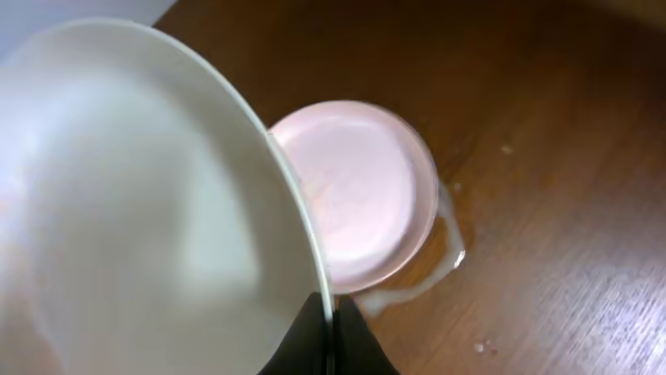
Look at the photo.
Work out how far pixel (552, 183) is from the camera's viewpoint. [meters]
0.312
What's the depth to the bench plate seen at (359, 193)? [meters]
0.331
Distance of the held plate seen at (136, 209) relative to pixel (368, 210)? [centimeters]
23.0
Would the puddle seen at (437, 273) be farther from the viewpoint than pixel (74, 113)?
yes
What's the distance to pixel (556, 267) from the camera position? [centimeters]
29.1
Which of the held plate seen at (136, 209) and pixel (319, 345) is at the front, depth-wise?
pixel (319, 345)
